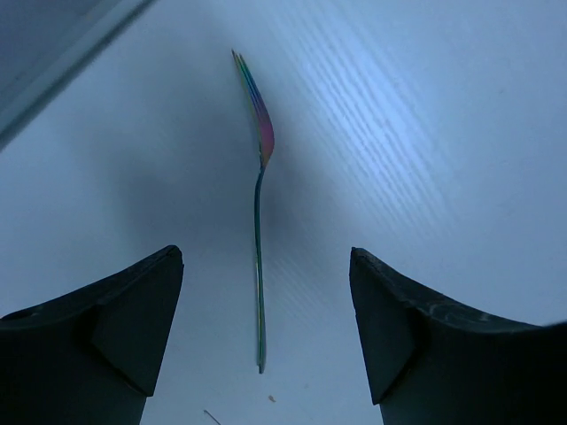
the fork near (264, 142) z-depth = 202 millimeters.
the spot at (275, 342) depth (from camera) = 248 millimeters.
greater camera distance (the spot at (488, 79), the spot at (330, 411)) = The spot at (330, 411).
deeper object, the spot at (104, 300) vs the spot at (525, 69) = The spot at (525, 69).
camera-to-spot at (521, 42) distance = 180 millimeters.
